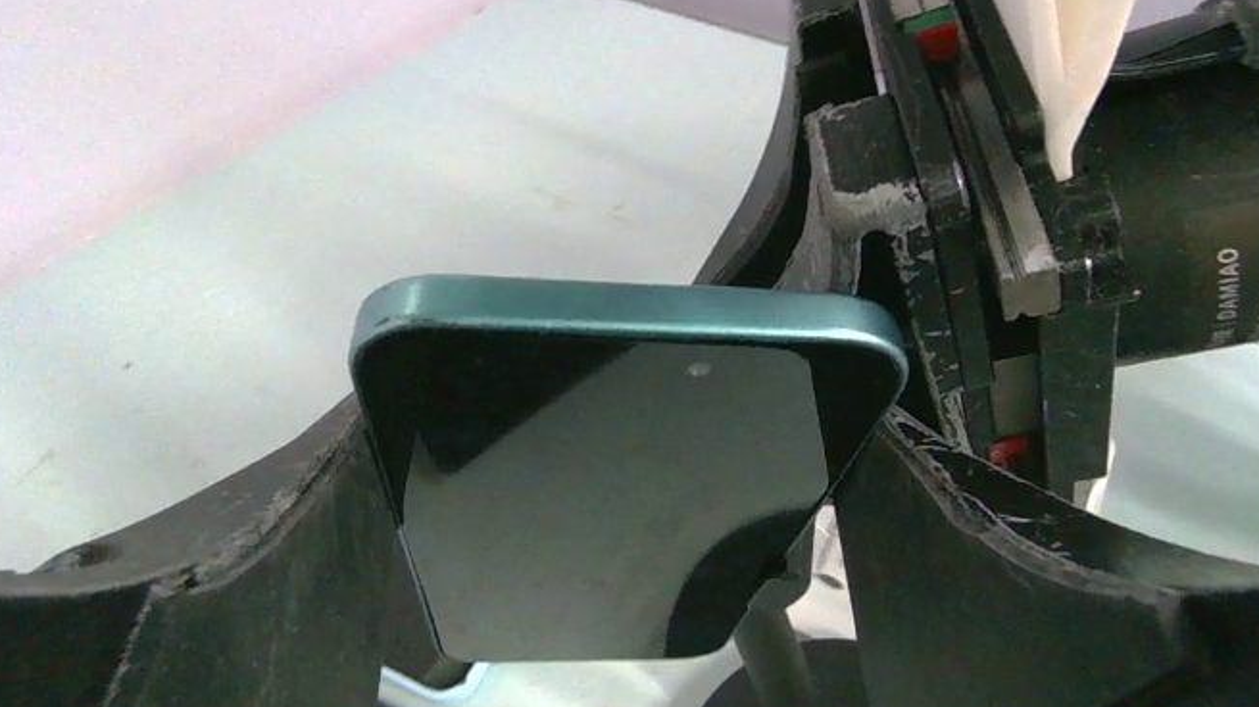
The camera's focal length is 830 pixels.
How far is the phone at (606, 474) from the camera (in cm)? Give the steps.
Physical size ≈ 6.1 cm
Endpoints: (380, 464), (831, 484)
Size in the image = √((831 − 380)² + (484 − 464)²) = 451 px
Depth = focal length × physical size ÷ size in the image = 830 × 6.1 ÷ 451 = 11.2 cm
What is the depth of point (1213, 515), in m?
0.36
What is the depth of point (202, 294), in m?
0.53
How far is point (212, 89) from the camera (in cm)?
62.4
